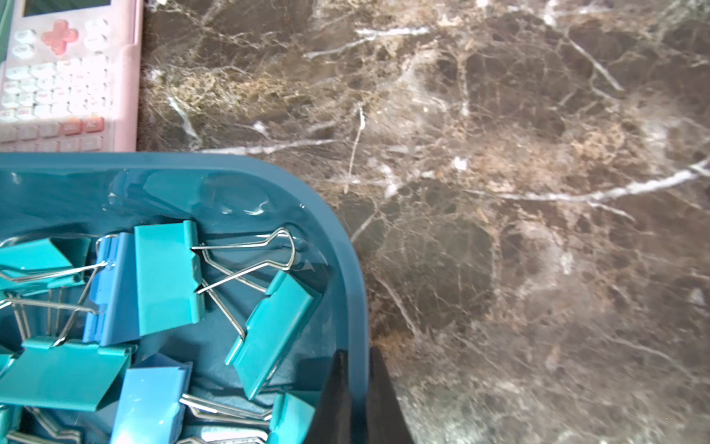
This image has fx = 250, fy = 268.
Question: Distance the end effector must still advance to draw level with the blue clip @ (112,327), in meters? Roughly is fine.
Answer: 0.03 meters

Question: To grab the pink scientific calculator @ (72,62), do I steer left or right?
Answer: left

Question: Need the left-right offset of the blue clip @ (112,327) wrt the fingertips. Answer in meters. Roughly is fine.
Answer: 0.12 meters left

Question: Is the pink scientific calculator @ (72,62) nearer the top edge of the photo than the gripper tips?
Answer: yes

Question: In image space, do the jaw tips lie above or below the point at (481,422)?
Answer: above

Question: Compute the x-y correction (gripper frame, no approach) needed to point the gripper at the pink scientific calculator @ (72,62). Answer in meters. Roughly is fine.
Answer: 0.17 meters left; 0.10 meters up

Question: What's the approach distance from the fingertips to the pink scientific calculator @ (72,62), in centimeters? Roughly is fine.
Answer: 11 centimeters

